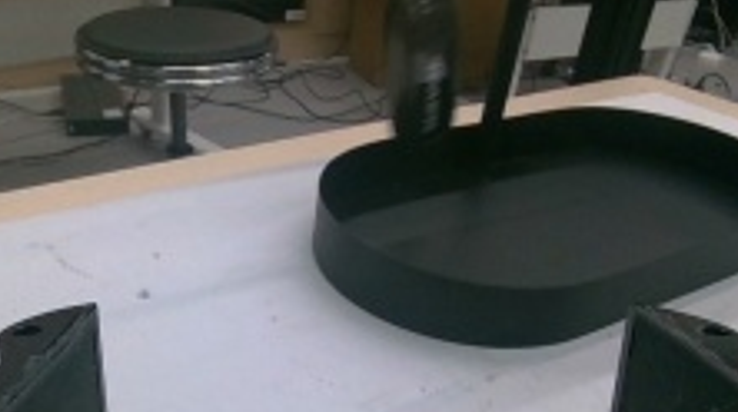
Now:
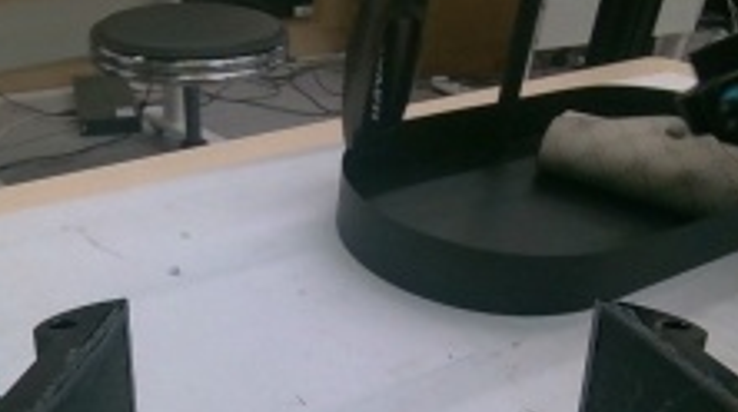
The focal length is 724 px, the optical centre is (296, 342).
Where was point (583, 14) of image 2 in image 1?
[572, 26]
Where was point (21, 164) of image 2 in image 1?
[5, 164]
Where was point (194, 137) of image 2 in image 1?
[179, 144]
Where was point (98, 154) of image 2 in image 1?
[85, 155]
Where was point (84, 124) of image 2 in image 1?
[71, 124]
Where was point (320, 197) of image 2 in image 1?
[296, 219]
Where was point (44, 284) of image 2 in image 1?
[8, 305]
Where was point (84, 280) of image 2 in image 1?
[50, 301]
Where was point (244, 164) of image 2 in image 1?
[221, 180]
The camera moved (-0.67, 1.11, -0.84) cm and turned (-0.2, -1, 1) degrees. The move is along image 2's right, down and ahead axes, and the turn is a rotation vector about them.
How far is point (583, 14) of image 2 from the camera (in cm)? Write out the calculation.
Match in image 1: (572, 26)
Lens distortion: small
With the camera's turn undone = (572, 26) rotated by (0.2, 1, -1) degrees = (581, 16)
Parallax in x = 581 − 583 = -2 px, too small to triangulate
Depth ≈ 209.3 cm
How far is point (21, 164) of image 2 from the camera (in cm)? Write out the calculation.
Match in image 1: (5, 164)
Lens distortion: small
With the camera's turn undone = (5, 164) rotated by (0.2, 1, -1) degrees = (16, 168)
Parallax in x = 16 − 21 = -5 px, too small to triangulate
Depth ≈ 191.8 cm
